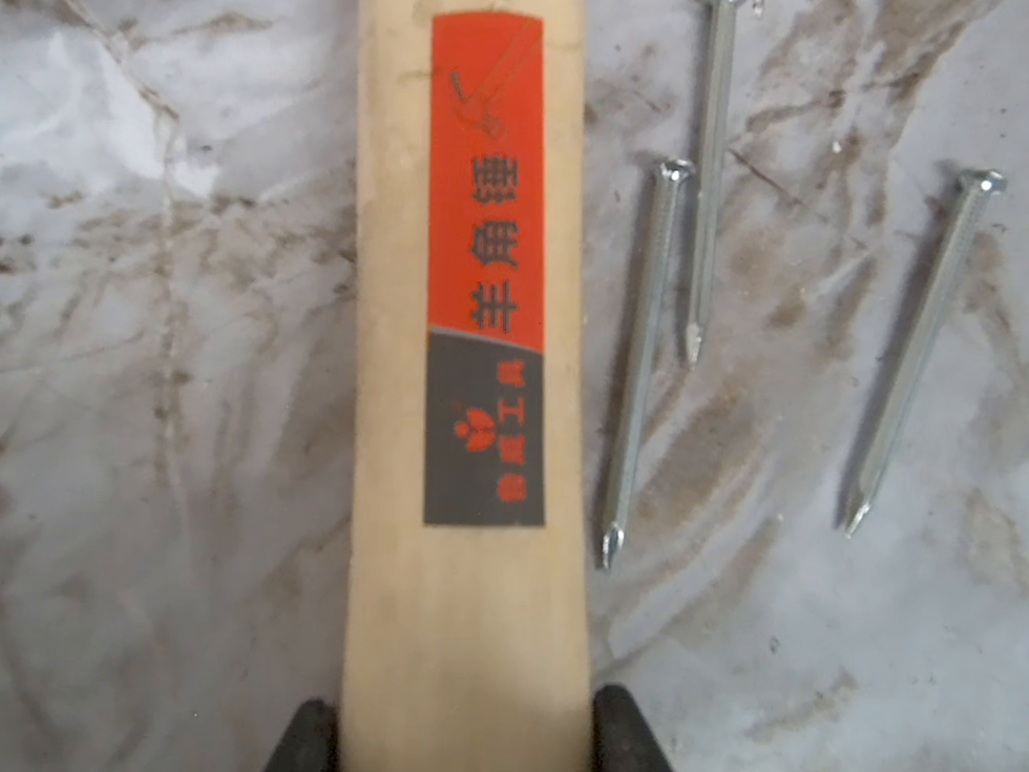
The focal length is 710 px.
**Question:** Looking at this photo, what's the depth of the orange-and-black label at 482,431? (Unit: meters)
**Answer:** 0.085

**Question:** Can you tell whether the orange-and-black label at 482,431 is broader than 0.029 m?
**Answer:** no

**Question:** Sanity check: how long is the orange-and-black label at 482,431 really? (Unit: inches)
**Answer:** 2.4

